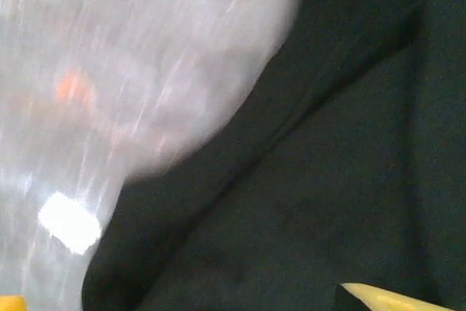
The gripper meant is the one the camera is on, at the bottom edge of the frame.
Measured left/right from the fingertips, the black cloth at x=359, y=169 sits 8.3 cm to the right.
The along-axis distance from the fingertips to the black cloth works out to 9.8 cm.
